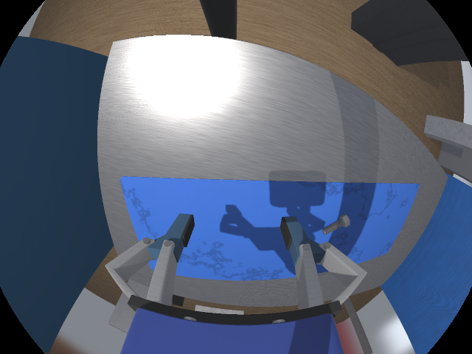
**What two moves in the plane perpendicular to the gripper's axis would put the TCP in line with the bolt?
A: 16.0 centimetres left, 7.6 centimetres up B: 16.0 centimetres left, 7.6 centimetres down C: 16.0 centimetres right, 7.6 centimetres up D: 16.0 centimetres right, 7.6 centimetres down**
D

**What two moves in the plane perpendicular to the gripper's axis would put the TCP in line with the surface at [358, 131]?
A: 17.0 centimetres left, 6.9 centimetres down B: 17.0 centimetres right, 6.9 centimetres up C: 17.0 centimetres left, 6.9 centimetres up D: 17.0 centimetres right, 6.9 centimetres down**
B

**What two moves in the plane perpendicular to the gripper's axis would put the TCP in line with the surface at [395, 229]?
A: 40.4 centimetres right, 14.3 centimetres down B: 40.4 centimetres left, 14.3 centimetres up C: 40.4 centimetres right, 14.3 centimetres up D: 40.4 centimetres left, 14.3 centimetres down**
A

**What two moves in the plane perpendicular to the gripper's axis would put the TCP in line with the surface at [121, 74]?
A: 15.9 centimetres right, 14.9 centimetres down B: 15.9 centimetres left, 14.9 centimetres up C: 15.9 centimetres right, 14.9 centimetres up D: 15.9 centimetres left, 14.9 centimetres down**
B

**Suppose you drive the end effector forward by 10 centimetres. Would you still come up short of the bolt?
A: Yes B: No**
B

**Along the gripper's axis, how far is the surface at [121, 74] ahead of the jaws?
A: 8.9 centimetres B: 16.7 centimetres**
A

